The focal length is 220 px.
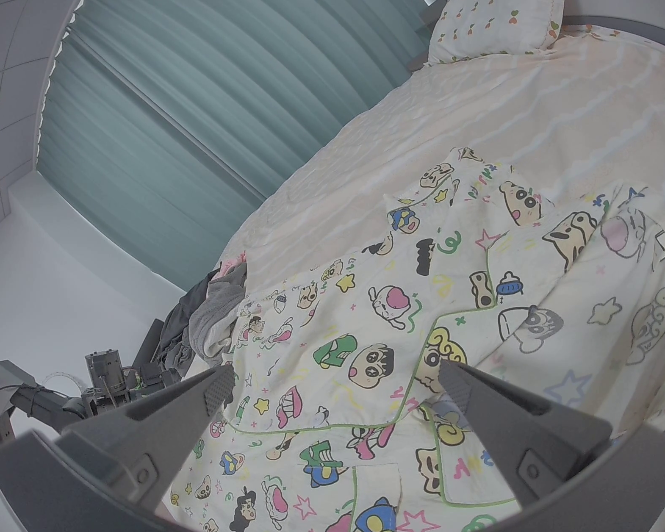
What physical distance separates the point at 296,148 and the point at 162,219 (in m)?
1.42

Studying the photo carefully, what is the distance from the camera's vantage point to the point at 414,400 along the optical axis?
13.4 centimetres

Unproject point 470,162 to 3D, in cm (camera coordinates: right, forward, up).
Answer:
(17.0, 22.5, 12.6)

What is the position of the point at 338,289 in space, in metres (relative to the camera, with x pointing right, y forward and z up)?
(0.007, 0.259, -0.028)

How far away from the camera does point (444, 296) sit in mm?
158

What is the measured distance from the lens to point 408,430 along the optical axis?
12.6cm

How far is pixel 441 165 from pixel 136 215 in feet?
8.04

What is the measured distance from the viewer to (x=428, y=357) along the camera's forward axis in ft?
0.45

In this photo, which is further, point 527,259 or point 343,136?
point 343,136

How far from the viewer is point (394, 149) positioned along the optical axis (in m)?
0.42

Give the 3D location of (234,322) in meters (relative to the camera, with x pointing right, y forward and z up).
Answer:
(-0.237, 0.494, -0.137)

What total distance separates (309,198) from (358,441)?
2.001 ft

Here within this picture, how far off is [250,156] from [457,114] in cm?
140.3

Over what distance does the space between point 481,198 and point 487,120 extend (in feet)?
0.71

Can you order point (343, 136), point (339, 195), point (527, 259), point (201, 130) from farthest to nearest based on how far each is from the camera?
point (201, 130) → point (343, 136) → point (339, 195) → point (527, 259)

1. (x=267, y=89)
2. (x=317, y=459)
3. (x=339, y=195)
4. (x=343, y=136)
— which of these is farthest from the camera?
(x=267, y=89)

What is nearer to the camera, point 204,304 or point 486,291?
point 486,291

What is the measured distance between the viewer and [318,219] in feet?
1.59

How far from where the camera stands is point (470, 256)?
16.2 centimetres

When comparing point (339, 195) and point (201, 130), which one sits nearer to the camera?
point (339, 195)

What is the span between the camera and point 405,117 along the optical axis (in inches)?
19.84

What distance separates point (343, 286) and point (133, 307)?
2658mm

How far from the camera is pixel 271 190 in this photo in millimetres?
1552
